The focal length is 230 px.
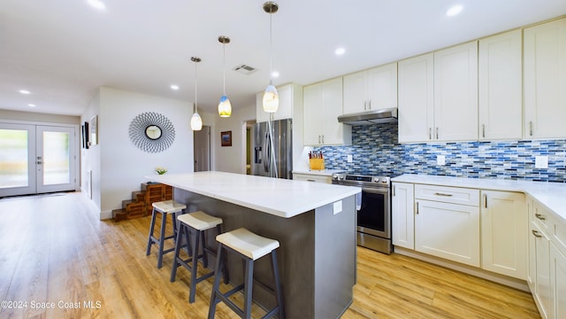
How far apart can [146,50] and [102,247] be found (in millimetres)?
2479

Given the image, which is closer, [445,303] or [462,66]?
[445,303]

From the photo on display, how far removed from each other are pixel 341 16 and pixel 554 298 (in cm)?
241

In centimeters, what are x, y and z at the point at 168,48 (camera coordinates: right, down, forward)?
(-129, -125, 255)

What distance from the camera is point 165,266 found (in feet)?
7.88

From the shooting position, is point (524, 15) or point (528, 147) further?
point (528, 147)

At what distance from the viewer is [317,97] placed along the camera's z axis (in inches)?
148

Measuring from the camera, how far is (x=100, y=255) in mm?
2633

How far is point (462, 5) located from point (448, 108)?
1.05m

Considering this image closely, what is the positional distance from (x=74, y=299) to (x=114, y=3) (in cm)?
242

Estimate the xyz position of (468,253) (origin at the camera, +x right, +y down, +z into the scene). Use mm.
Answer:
(1792, 911, 2182)

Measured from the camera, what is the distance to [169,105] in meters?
4.86

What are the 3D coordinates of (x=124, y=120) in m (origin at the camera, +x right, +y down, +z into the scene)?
(-2.99, -0.73, 4.25)

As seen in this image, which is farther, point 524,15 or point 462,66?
point 462,66

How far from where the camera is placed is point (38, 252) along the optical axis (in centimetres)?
270

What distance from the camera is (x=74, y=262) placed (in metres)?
2.46

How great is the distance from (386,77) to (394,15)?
1.08 meters

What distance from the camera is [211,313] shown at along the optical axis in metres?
1.52

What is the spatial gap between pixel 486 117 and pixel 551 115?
1.41ft

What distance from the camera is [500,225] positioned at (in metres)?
2.02

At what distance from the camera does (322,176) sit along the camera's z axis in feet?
10.9
